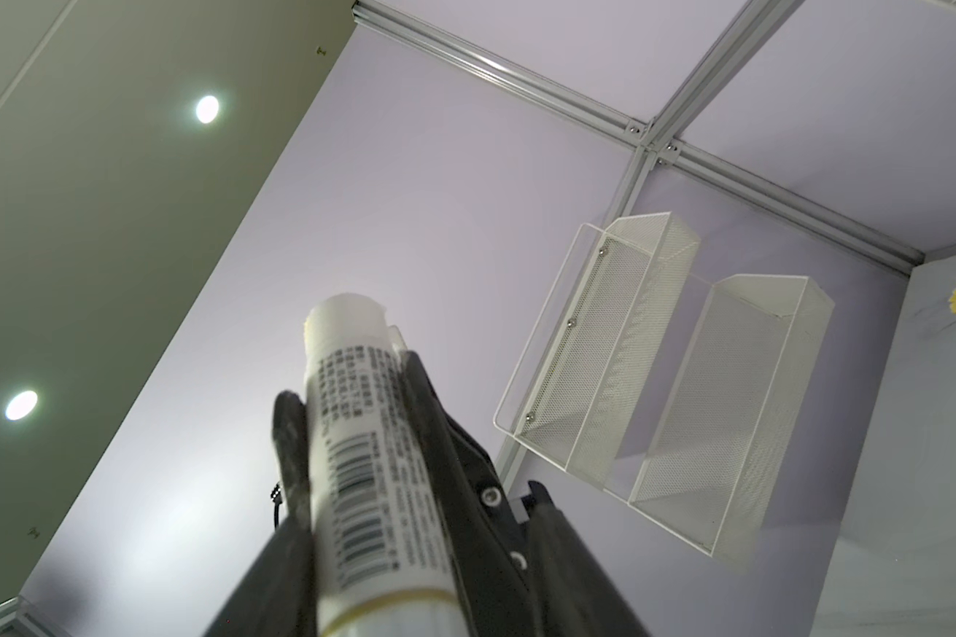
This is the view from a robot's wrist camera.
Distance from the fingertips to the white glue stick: 0.023 m.
